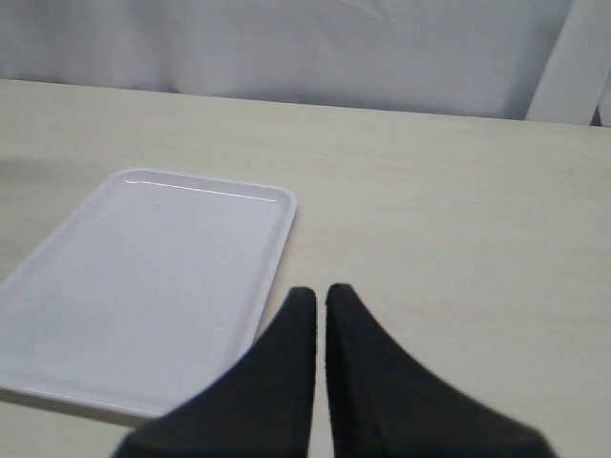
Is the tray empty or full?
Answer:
Empty
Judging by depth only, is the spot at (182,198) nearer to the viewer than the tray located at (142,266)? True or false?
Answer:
false
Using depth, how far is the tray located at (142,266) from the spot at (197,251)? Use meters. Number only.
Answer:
0.046
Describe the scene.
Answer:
A shallow white tray sits on the left side of a light wood-toned table. Dark gripper fingers reach in from the bottom of the view. Behind the table is a pale, greyish backdrop.
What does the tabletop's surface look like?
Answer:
It is a smooth, pale tan surface with a faint wood-like look.
